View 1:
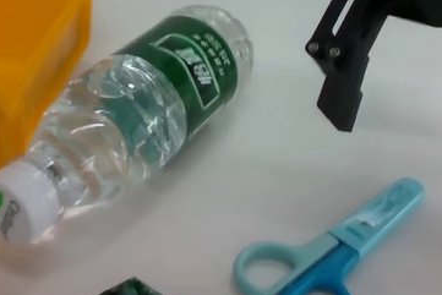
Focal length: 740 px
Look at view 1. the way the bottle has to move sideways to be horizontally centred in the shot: right.
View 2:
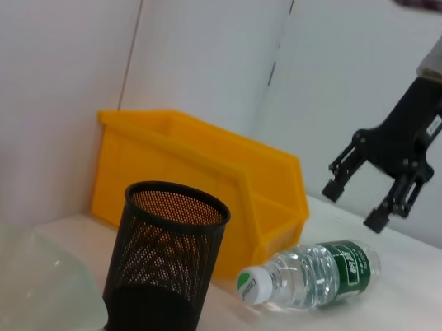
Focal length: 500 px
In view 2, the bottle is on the right.
